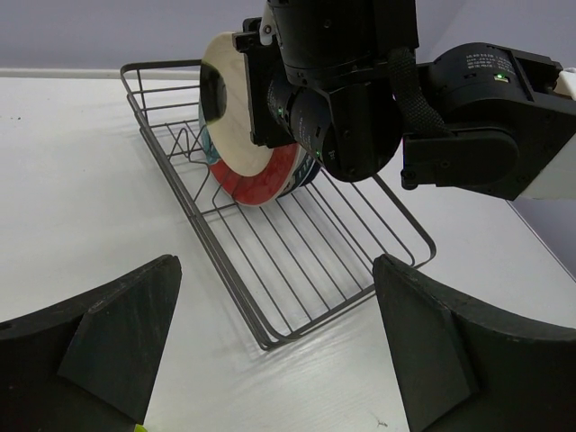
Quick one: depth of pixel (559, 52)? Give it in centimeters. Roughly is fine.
68
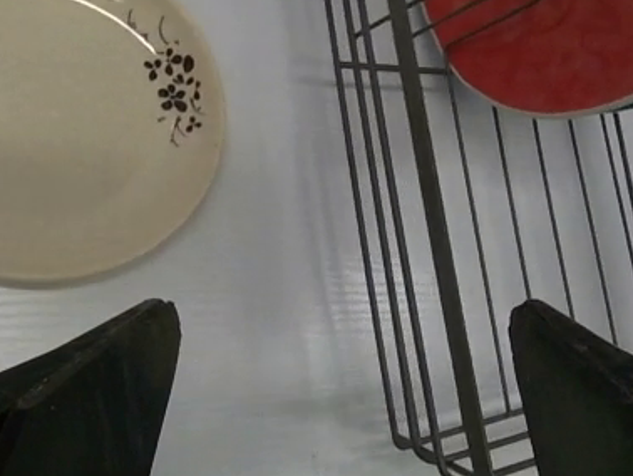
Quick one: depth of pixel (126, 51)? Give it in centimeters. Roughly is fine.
30
